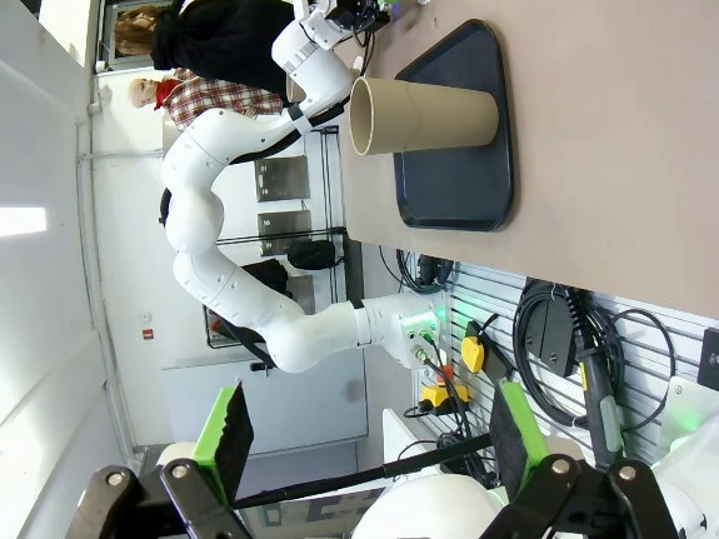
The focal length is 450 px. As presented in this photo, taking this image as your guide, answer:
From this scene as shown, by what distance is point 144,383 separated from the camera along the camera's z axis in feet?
13.671

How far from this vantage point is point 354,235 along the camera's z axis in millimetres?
1126

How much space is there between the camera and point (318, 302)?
4.613 m

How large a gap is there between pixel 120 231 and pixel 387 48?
4007mm

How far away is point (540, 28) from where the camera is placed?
0.389 m

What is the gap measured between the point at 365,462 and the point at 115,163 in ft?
12.965

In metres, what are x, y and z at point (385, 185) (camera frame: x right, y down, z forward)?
(0.052, -0.165, 0.883)

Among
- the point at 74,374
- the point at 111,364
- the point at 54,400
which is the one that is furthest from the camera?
the point at 111,364

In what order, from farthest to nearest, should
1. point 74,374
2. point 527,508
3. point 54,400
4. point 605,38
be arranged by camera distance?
point 74,374 → point 54,400 → point 605,38 → point 527,508

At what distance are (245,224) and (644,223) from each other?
13.910 ft

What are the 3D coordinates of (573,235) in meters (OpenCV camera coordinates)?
(0.205, -0.032, 0.400)

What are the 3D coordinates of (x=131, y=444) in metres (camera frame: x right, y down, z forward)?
(-2.389, 1.838, 4.099)

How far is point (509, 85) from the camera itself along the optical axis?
458mm

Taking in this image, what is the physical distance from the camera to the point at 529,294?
0.663 m

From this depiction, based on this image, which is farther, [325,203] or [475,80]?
[325,203]

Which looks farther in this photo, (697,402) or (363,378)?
(363,378)

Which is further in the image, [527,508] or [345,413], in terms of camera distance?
[345,413]

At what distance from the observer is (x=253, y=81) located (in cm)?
181.0

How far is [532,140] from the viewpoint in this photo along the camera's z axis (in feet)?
1.441

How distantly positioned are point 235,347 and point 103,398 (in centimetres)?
143.1

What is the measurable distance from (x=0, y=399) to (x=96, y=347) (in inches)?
72.10

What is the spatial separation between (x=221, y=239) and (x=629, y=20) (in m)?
4.259

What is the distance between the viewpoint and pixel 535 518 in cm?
7.7
